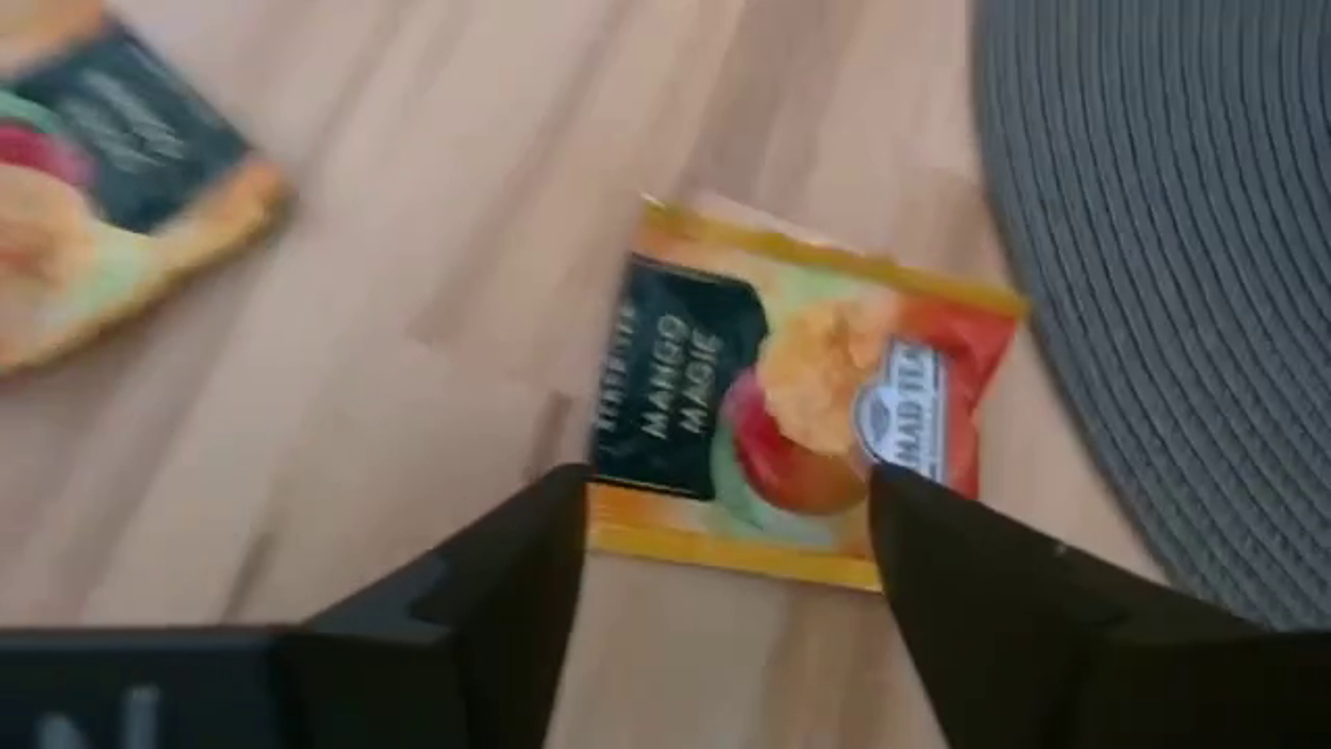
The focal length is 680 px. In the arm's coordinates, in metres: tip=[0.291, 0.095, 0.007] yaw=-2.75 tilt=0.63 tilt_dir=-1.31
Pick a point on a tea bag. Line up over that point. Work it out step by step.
Tea bag: at (801, 396)
Spot straight below the gripper: (718, 507)
Error right in the picture ≈ 0.016 m
Error up in the picture ≈ 0.021 m
Picture right, in the arm's axes = (cos(yaw), sin(yaw)) = (cos(-2.75), sin(-2.75)) = (-0.924, -0.382)
Picture up, in the arm's axes = (-sin(yaw), cos(yaw)) = (0.382, -0.924)
Move = error right · picture right + error up · picture up = 0.016 · (-0.924, -0.382) + 0.021 · (0.382, -0.924) = (-0.007, -0.026) m
Target = tip + move = (0.291, 0.095) + (-0.007, -0.026) = (0.284, 0.069) m
Distance to move = √((-0.007)² + (-0.026)²) = 0.027 m
Lined up to begin with (within 0.02 m)? 0.027 ≥ 0.02, so no
